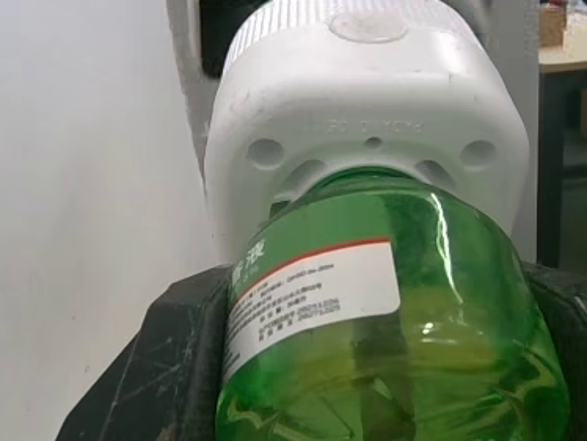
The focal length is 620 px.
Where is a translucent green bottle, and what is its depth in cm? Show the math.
Pixel: (335, 382)
Endpoints: (228, 329), (557, 365)
Apparent span = √((557 - 228)² + (365 - 329)²) = 331 px
True span ≈ 3.8 cm
Distance = focal length × true span / apparent span = 620 × 3.8 / 331 = 7.1 cm
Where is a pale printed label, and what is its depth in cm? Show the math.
Pixel: (346, 281)
Endpoints: (226, 333), (392, 265)
Apparent span = √((392 - 226)² + (333 - 265)²) = 179 px
True span ≈ 2.2 cm
Distance = focal length × true span / apparent span = 620 × 2.2 / 179 = 7.6 cm
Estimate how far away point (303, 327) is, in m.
0.068
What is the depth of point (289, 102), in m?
0.095
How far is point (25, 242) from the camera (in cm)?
34.3
